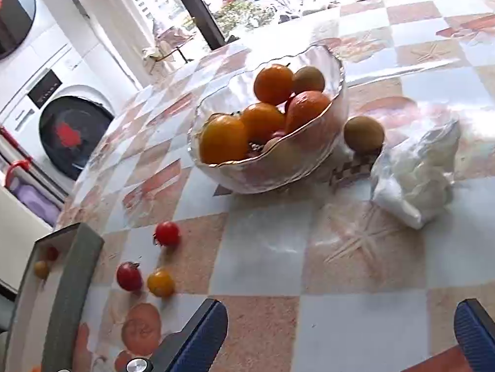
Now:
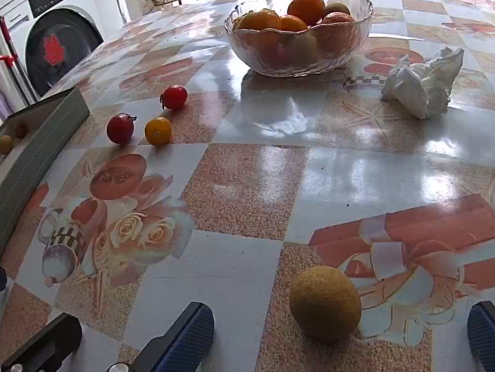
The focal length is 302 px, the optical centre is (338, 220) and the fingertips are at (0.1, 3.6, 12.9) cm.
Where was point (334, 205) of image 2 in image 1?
out of view
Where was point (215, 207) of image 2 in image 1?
out of view
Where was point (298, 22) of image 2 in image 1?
[268, 113]
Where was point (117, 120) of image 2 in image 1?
[123, 271]
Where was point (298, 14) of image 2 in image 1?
[266, 97]
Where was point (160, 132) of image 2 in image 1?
[161, 288]
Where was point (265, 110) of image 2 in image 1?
[253, 243]
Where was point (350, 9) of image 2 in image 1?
[323, 72]
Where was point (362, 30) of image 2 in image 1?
[337, 113]
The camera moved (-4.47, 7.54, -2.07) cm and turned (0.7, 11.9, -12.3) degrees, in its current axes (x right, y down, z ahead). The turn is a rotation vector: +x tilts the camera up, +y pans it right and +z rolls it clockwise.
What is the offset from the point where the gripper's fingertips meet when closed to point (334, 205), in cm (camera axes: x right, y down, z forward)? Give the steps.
Match in image 1: out of view, so can't triangulate
Estimated depth: about 14.4 cm
Right of the camera = (x - centre x) * depth / focal length = (334 - 338) * 14.4 / 302 = -0.2 cm
Down from the camera = (y - centre y) * depth / focal length = (205 - 220) * 14.4 / 302 = -0.7 cm
Offset = (right, down, depth) - fingertips = (-0.2, -0.7, 14.4) - (0.1, 3.6, 12.9) = (-0.3, -4.3, 1.5) cm
Would the fingertips close on that exact spot? no
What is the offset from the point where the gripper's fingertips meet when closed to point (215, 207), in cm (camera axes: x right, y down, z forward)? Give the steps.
Match in image 1: out of view, so can't triangulate
Estimated depth: about 14.5 cm
Right of the camera: about -6.3 cm
Down from the camera: about -0.7 cm
Offset = (right, down, depth) - fingertips = (-6.3, -0.7, 14.5) - (0.1, 3.6, 12.9) = (-6.4, -4.3, 1.6) cm
Would the fingertips close on that exact spot? no
